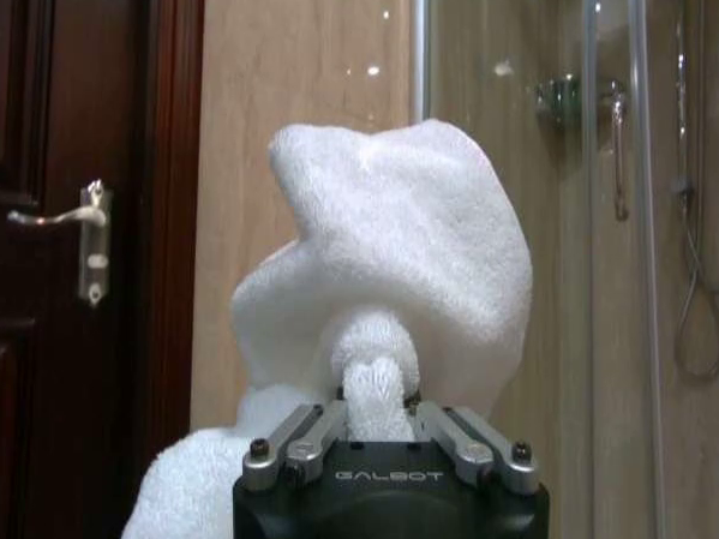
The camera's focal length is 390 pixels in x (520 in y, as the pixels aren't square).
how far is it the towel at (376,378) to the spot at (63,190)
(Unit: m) Approx. 0.662 metres
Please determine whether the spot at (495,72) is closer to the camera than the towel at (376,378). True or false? False
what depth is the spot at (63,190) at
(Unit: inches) Approx. 24.2 inches
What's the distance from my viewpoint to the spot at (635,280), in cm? Approx. 63.7 centimetres
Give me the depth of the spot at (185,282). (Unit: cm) Approx. 61.9 centimetres
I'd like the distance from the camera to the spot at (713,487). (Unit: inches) Approx. 45.0 inches
